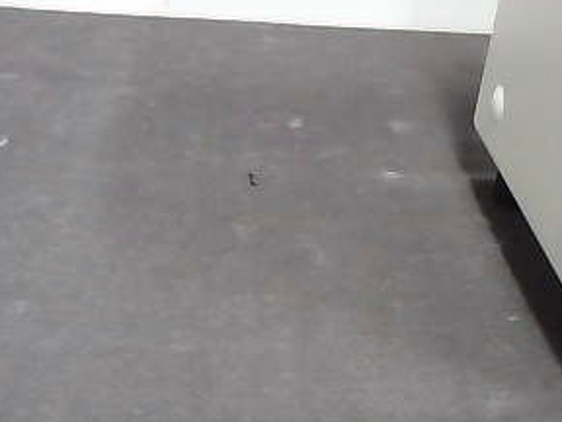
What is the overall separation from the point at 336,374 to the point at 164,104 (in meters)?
0.275

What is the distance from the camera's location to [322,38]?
696mm

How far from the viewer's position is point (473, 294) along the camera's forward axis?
39.1cm

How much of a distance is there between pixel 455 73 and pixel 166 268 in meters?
0.333

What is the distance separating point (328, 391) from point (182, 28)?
43.2cm

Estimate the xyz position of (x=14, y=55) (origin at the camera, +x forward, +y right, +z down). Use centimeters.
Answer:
(61.5, -18.1, -10.5)

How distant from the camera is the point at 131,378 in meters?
0.324

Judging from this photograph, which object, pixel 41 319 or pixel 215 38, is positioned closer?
pixel 41 319

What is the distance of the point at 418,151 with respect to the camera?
522 millimetres

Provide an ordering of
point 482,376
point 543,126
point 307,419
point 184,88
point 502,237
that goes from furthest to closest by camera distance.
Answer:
1. point 184,88
2. point 502,237
3. point 543,126
4. point 482,376
5. point 307,419

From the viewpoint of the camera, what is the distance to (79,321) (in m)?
0.353

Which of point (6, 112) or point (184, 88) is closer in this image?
point (6, 112)

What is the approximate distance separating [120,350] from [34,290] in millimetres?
56

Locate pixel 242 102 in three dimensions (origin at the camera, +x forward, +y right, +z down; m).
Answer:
(0.571, -0.024, -0.068)

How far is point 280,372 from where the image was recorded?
1.091 ft

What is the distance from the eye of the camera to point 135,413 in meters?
0.307

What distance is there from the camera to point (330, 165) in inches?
19.69

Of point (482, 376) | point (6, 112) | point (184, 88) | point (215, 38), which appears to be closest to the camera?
point (482, 376)

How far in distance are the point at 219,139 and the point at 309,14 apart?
0.238 meters

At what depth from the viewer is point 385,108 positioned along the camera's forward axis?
57.8 centimetres

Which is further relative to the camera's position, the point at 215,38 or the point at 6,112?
the point at 215,38

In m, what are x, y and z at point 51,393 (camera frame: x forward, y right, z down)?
(0.313, -0.082, 0.065)

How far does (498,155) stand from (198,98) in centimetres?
21.3
